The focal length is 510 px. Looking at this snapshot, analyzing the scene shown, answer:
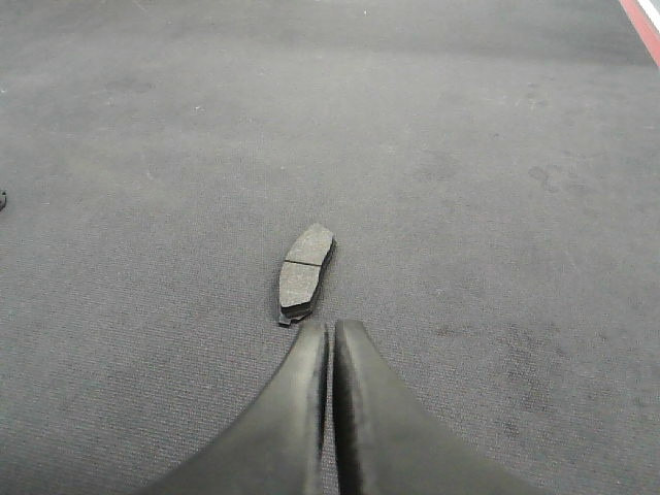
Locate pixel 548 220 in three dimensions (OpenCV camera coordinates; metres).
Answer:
(0.209, -0.010, 0.490)

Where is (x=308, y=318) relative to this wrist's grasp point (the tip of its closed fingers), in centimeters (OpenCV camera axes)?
(-1.6, 4.0, 28.5)

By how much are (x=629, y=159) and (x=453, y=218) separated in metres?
0.23

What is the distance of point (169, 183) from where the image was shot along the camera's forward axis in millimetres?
545

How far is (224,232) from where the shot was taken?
1.589ft

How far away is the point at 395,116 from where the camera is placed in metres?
0.65

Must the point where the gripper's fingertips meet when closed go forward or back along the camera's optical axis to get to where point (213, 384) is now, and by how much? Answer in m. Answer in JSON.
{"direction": "forward", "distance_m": 0.245}

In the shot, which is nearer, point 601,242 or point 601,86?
point 601,242

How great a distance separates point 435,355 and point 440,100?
40.3cm

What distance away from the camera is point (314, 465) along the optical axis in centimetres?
6.5

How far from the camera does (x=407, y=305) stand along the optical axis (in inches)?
16.31

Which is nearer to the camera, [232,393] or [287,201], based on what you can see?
[232,393]

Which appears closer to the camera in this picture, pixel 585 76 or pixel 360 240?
pixel 360 240

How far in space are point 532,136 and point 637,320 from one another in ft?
0.90

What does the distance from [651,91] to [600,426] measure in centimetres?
53.5

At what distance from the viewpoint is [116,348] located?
390 millimetres

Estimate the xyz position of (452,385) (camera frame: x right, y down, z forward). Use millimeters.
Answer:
(86, 109, 361)

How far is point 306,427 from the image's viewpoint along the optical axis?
7.4cm

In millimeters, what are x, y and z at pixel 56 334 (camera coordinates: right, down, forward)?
(-213, 81, 400)

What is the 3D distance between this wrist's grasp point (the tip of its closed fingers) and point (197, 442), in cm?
25.5

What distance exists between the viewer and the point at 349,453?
87 mm

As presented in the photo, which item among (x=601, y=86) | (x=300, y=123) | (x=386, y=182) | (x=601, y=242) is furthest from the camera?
(x=601, y=86)

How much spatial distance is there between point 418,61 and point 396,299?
478mm

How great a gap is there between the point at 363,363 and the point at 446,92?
65.3 centimetres

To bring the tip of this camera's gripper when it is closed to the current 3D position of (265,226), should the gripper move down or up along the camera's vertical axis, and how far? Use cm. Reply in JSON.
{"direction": "up", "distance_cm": 3.4}

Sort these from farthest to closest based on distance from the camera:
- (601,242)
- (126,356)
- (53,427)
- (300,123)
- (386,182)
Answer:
(300,123) → (386,182) → (601,242) → (126,356) → (53,427)

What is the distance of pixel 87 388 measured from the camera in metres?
0.36
